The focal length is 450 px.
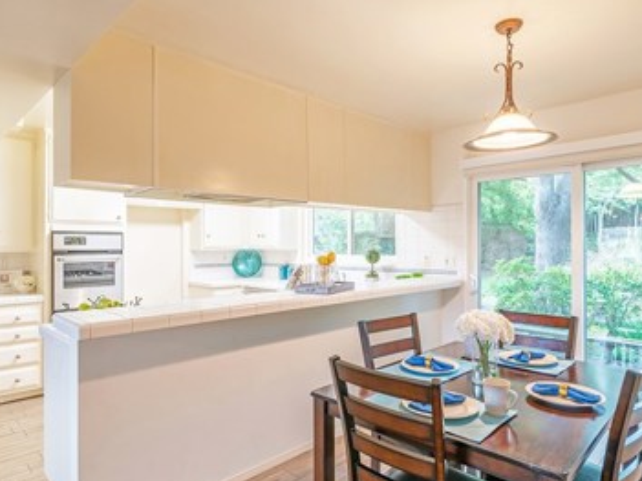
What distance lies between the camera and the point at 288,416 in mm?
2784

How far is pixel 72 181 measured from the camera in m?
2.13

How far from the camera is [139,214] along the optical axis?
4920 mm

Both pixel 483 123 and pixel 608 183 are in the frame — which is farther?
pixel 483 123

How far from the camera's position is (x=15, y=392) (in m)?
3.91

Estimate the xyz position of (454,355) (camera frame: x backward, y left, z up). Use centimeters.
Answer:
(-235, -72, -61)

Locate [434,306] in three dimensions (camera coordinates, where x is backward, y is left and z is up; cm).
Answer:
(-393, -102, -59)

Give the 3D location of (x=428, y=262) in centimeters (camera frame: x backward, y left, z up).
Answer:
(-415, -103, -21)

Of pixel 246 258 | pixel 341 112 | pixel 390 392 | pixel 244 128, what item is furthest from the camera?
pixel 246 258

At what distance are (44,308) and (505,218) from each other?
4.08 meters

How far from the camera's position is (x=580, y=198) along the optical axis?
324 cm

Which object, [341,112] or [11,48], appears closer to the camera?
[11,48]

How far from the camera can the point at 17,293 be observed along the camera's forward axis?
14.1 feet

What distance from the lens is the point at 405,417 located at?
4.25ft

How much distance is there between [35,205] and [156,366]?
9.70 feet

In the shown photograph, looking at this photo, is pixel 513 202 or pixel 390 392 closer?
pixel 390 392

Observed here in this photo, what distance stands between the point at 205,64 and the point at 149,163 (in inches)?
26.7

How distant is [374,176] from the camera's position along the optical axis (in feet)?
11.8

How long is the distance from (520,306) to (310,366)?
1.85m

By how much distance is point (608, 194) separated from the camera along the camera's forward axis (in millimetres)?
3152

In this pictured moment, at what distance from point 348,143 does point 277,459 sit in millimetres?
2233

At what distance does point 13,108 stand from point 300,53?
1.75 metres

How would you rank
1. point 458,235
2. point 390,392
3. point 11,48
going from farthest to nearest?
point 458,235 → point 11,48 → point 390,392
